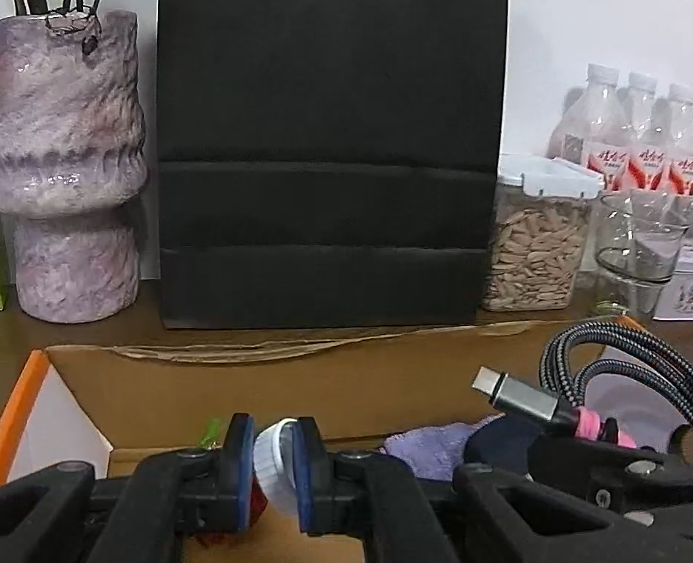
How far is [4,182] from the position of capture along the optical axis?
1.131 ft

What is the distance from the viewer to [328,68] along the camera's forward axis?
1.220 ft

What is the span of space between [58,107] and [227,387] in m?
0.230

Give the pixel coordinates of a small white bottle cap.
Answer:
[278, 478]

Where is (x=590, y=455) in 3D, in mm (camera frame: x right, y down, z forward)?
(69, 47, 138)

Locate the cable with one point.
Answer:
(643, 367)

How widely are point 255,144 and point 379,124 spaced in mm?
91

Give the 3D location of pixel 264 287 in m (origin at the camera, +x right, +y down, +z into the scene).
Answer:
(-0.062, 0.004, 0.418)

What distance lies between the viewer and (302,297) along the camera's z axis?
426 millimetres

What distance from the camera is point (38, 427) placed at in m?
0.201

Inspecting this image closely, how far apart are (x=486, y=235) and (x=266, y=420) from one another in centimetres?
24.2

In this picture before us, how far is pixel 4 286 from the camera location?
419 millimetres

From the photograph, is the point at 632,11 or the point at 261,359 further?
the point at 632,11

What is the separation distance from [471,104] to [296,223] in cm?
15.9

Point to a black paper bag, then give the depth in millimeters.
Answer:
(333, 115), 385 millimeters

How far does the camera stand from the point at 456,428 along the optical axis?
301 mm

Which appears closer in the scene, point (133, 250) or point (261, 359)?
point (261, 359)

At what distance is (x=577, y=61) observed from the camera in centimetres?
51.2

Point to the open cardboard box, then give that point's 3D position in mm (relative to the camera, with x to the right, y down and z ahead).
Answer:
(12, 426), at (-128, 57, 182)

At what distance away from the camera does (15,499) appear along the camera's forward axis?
0.074 metres

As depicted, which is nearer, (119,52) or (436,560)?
(436,560)
